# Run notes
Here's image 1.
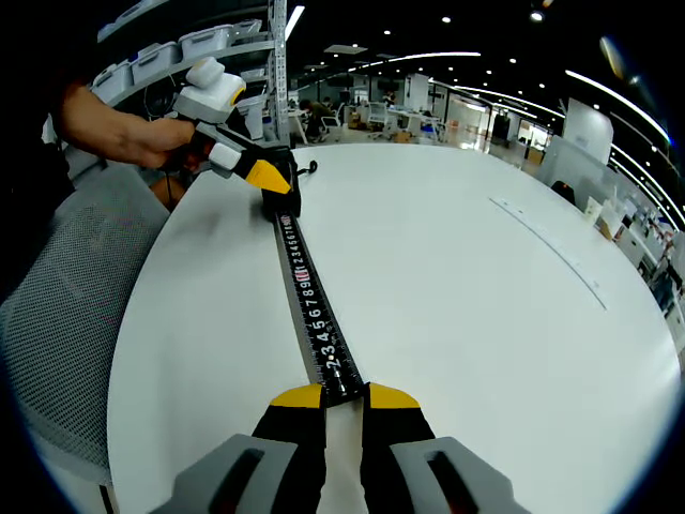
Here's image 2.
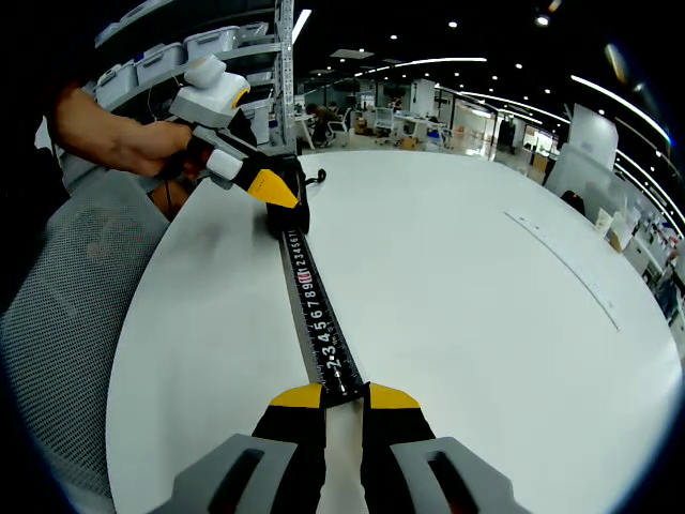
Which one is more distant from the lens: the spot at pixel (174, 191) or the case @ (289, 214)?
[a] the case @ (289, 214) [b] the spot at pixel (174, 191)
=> b
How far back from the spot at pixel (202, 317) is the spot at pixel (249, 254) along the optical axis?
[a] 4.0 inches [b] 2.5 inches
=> b
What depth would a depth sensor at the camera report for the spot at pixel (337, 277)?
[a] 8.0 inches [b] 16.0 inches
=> a
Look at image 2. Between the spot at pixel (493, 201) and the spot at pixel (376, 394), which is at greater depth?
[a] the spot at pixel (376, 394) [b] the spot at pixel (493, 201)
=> b
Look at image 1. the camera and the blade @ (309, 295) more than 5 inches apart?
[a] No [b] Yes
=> b
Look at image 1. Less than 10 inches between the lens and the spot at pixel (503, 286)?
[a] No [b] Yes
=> b
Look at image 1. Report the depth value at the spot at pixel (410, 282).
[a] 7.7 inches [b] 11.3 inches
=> a
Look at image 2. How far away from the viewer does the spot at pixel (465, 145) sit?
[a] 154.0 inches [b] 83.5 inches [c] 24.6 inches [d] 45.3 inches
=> a
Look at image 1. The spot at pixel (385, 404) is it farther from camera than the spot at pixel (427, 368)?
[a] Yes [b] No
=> b
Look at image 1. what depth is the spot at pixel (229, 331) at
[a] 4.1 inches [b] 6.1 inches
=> b
